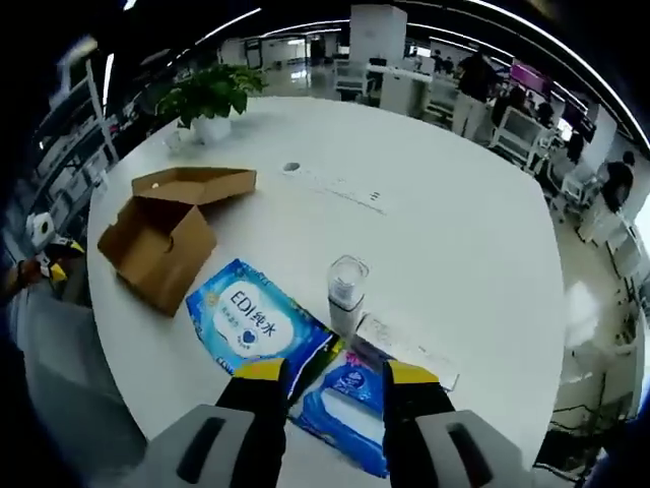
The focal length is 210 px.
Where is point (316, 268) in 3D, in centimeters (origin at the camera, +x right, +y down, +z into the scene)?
(-2.7, 1.2, 31.1)

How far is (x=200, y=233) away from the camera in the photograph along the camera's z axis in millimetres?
295

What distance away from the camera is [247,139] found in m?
0.58

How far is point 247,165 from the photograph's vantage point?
1.583 feet

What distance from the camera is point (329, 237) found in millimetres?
344

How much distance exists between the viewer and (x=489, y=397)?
190 millimetres

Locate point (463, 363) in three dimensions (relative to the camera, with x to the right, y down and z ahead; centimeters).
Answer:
(17.1, 13.7, 22.4)

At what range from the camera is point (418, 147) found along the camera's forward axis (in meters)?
0.54

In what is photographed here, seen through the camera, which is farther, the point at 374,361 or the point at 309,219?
the point at 309,219

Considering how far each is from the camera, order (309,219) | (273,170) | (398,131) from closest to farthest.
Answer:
(309,219) < (273,170) < (398,131)

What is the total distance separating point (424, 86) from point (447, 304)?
325.6 cm

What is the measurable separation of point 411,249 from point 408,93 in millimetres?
2911

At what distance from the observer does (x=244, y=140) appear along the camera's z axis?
581mm

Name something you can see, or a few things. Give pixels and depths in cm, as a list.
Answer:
- packs [250, 325]: 22.2 cm

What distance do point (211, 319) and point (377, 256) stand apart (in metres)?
0.25

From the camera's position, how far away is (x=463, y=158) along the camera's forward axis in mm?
529

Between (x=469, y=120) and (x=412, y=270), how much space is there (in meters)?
2.58

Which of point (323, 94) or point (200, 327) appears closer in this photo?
point (200, 327)
